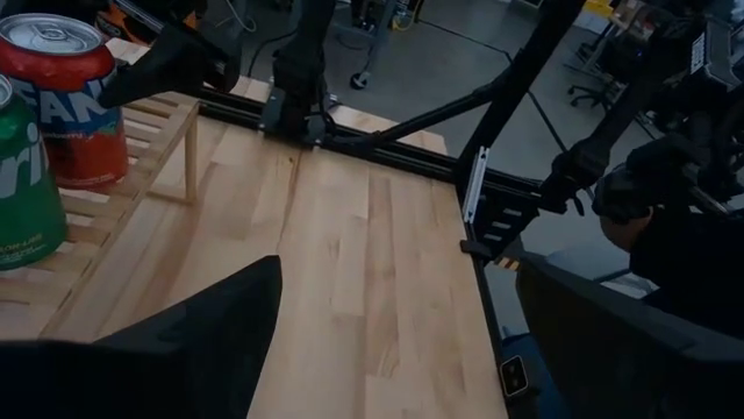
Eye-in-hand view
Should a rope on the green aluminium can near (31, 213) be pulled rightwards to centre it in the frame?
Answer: yes
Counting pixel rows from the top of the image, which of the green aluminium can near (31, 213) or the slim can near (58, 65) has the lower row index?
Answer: the slim can
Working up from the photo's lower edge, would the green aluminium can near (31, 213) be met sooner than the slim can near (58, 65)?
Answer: yes
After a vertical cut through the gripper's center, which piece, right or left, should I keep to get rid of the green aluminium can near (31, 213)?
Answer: right
